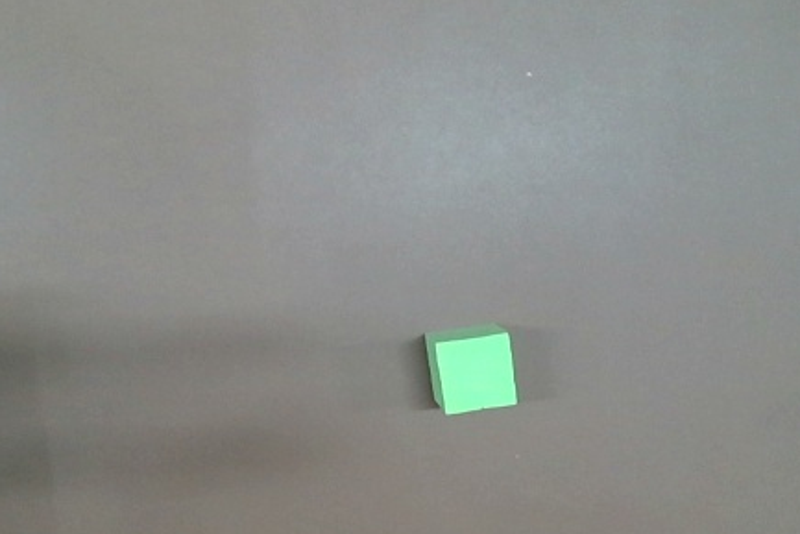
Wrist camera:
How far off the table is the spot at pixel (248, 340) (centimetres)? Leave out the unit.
0.0
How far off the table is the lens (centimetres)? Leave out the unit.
61.2
